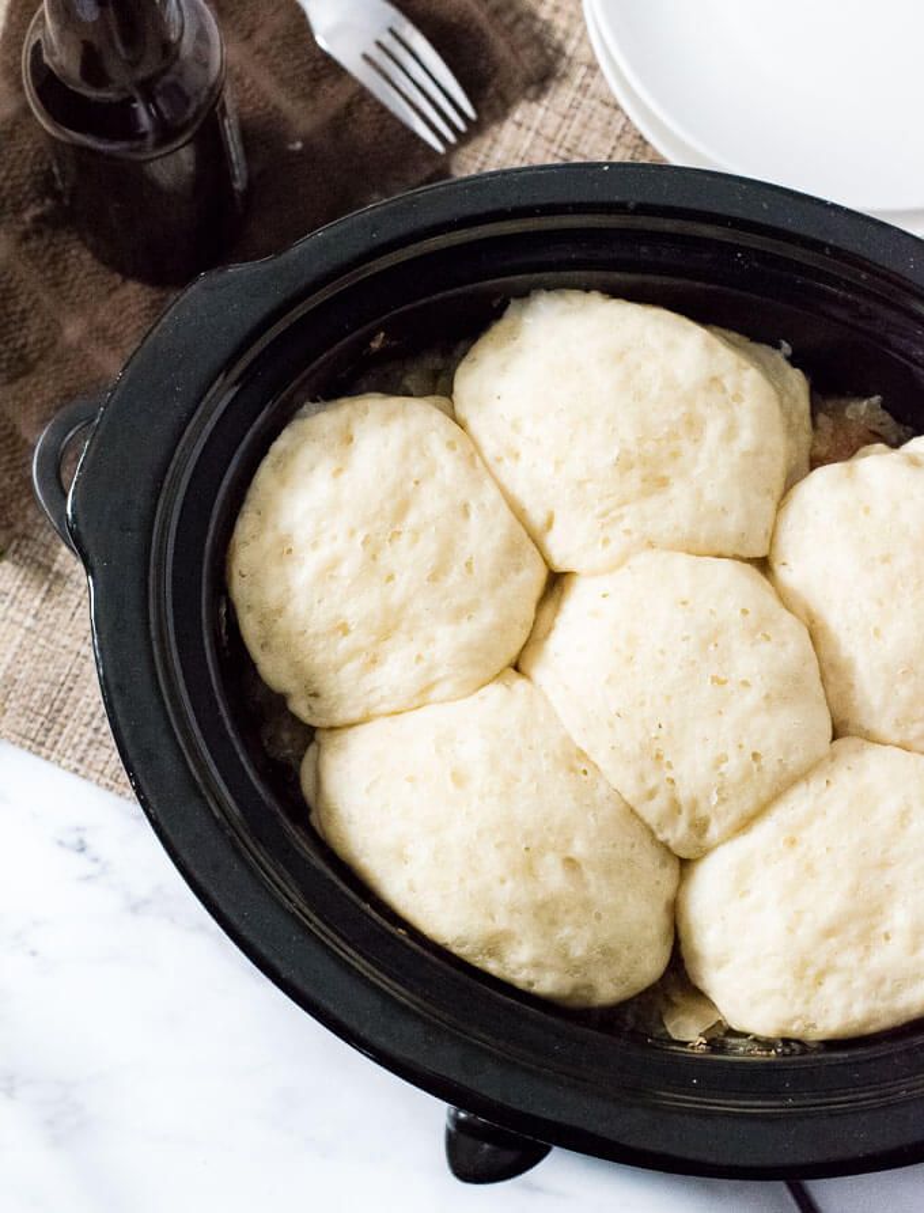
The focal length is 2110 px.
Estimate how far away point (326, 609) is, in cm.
58.6
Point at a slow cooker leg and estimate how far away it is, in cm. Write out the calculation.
Pixel: (487, 1149)
Edges: (446, 1137), (540, 1162)
Apparent size = √((540 - 446)² + (1162 - 1137)²) = 97 px
Actual size ≈ 2.9 cm
Depth = focal length × actual size / apparent size = 2110 × 2.9 / 97 = 63.1 cm
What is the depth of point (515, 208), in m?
0.586
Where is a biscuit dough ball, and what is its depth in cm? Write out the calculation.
Pixel: (499, 844)
Edges: (320, 732), (667, 958)
Apparent size = √((667 - 320)² + (958 - 732)²) = 414 px
Actual size ≈ 11.4 cm
Depth = focal length × actual size / apparent size = 2110 × 11.4 / 414 = 58.1 cm
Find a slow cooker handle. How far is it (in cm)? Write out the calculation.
Pixel: (55, 459)
Edges: (59, 537), (78, 397)
Apparent size = √((78 - 59)² + (537 - 397)²) = 141 px
Actual size ≈ 4.1 cm
Depth = focal length × actual size / apparent size = 2110 × 4.1 / 141 = 61.4 cm
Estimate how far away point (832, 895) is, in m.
0.574
